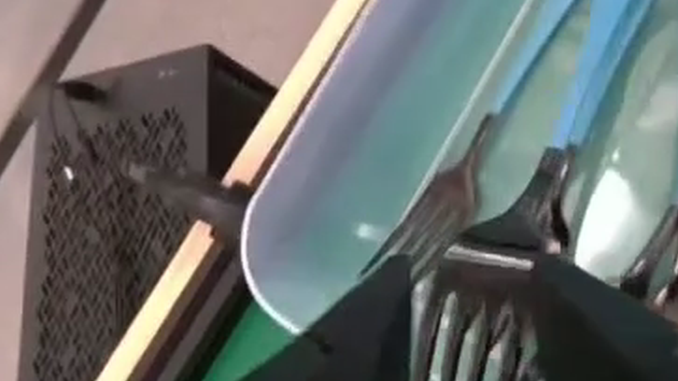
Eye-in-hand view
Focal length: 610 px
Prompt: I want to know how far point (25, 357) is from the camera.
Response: It's 70.1 centimetres away.

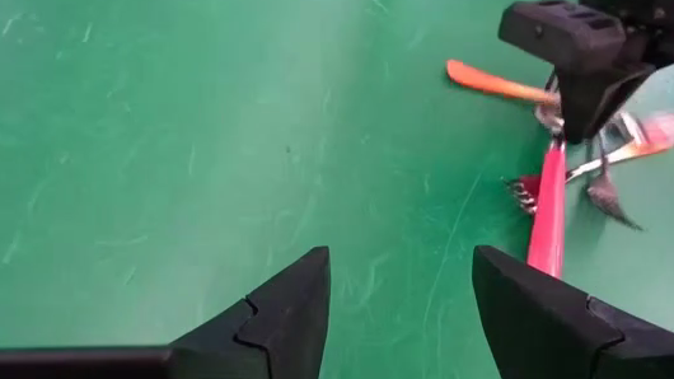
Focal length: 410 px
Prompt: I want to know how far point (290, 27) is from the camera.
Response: It's 28.7 centimetres away.

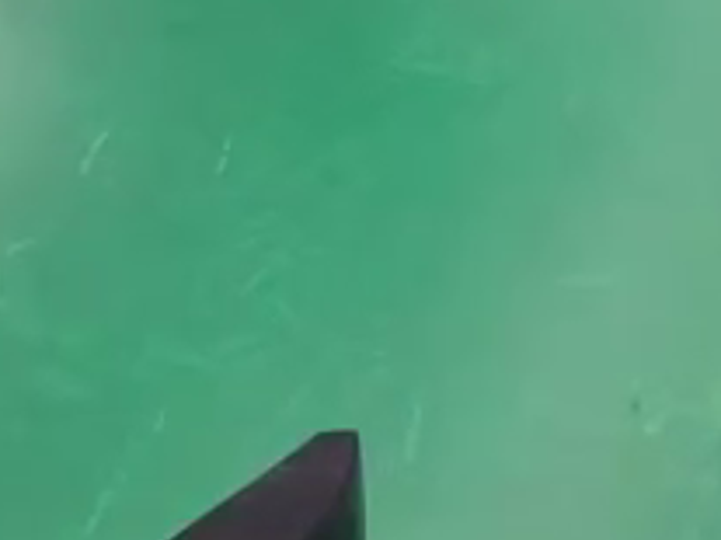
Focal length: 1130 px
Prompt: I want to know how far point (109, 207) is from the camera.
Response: It's 30.9 centimetres away.

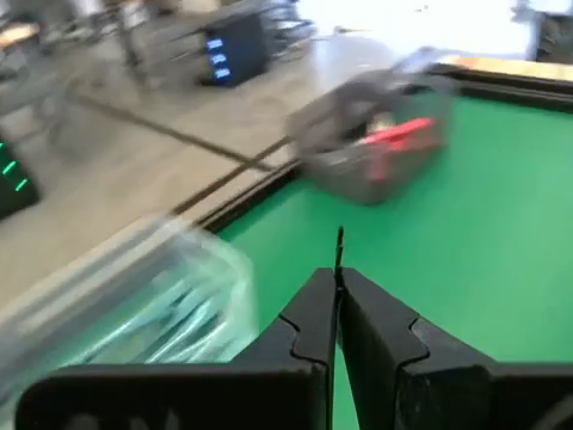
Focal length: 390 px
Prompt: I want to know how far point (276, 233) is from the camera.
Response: It's 43.4 centimetres away.

